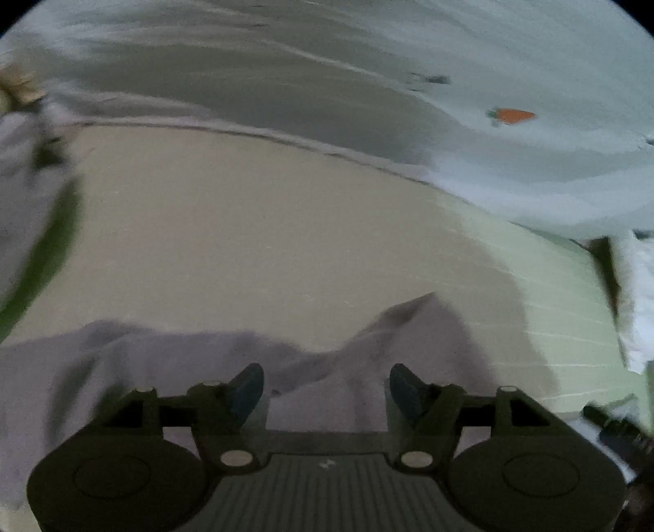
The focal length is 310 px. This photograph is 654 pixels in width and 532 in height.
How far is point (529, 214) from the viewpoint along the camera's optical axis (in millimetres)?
452

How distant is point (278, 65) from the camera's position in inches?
10.33

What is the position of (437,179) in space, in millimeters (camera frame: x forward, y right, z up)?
(415, 169, 173)

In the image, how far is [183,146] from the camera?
12.49 inches

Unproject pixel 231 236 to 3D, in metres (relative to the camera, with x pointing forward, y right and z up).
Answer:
(0.276, -0.090, 0.055)

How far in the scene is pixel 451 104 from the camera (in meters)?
0.293

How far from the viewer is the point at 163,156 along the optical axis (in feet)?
0.987

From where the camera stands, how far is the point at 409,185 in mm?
400

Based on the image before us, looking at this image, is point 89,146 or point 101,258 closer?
point 101,258

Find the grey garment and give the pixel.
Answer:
[171,360]

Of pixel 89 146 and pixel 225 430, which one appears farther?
pixel 89 146

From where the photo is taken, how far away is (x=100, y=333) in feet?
0.617

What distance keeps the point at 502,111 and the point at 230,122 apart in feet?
1.165

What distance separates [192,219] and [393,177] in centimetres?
27.4

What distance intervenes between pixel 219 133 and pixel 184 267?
0.215m

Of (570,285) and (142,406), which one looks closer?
(142,406)

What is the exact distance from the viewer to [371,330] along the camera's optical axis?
26.6cm

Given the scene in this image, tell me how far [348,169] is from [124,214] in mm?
277
